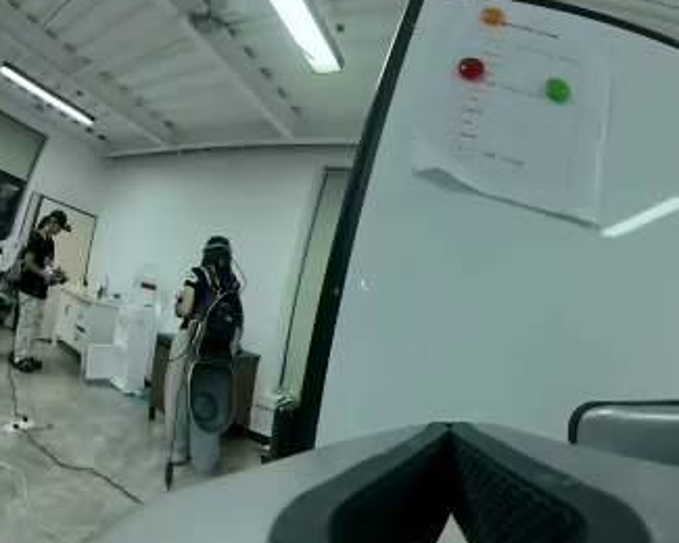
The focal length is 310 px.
How far does the point at x=469, y=5 lie from the point of view of this shot?
(A) 33 centimeters (B) 9 centimeters (C) 17 centimeters
Answer:
(A) 33 centimeters
How far away does the point at x=652, y=11 sit from the point where this was shot?
(A) 75 centimeters (B) 145 centimeters
Answer:
(A) 75 centimeters
From the viewpoint of this shot, is the point at x=525, y=339 under 30 centimeters away?
(A) No (B) Yes
Answer:
(B) Yes
Distance between the point at x=312, y=466 and the point at x=469, y=5 please
(A) 12 centimeters (B) 104 centimeters (C) 51 centimeters (D) 25 centimeters
Answer:
(C) 51 centimeters
Work out how far the point at x=542, y=111 is from the point at x=525, y=339.
(A) 13 centimeters (B) 4 centimeters (C) 7 centimeters (D) 25 centimeters
Answer:
(D) 25 centimeters
depth from camera for the point at x=464, y=305
(A) 26 centimeters (B) 43 centimeters (C) 10 centimeters (D) 16 centimeters
Answer:
(A) 26 centimeters
Give the depth of the point at x=312, y=466 relative to the camera.
(A) 8 centimeters (B) 32 centimeters (C) 16 centimeters
Answer:
(A) 8 centimeters
Find the depth of the point at x=542, y=111.
(A) 27 centimeters (B) 13 centimeters (C) 56 centimeters
Answer:
(A) 27 centimeters
